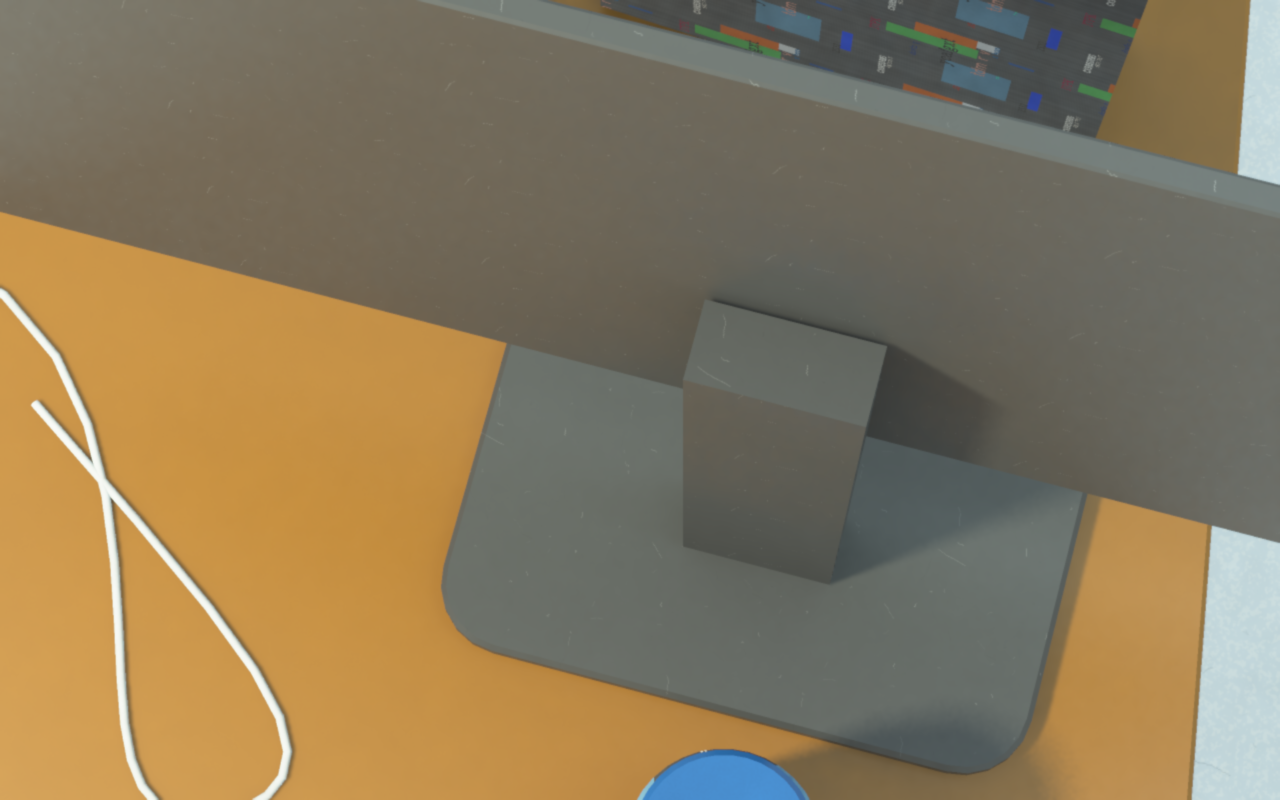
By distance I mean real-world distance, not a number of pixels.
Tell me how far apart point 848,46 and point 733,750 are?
10.90 inches

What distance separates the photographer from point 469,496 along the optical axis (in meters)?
1.334

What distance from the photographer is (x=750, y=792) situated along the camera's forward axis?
3.957ft

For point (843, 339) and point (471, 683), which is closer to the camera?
point (843, 339)

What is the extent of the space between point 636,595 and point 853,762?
3.89 inches

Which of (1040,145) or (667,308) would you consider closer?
(1040,145)

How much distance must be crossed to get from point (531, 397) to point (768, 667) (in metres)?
0.132

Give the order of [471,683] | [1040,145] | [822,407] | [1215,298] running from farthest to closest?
[471,683], [822,407], [1215,298], [1040,145]

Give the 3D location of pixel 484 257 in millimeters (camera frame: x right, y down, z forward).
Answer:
(-47, -43, 1099)

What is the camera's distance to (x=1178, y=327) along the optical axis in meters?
0.970

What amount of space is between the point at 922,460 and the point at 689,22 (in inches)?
7.35

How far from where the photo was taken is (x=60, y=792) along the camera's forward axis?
1.322m

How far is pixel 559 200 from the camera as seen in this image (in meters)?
1.012

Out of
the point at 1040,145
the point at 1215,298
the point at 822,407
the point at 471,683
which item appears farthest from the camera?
the point at 471,683

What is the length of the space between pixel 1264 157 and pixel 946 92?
3.299 feet

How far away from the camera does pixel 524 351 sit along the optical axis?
134.5 centimetres

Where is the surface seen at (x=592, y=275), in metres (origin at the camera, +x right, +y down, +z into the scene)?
(-0.014, -0.037, 1.085)

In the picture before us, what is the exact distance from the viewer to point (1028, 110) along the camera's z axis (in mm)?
1333

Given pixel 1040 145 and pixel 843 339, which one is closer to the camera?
pixel 1040 145

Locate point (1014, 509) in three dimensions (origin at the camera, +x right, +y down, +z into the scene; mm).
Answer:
(136, 40, 1330)

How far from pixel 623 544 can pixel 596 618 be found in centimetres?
2.9

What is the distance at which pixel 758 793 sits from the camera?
1206mm

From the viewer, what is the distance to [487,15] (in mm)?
869
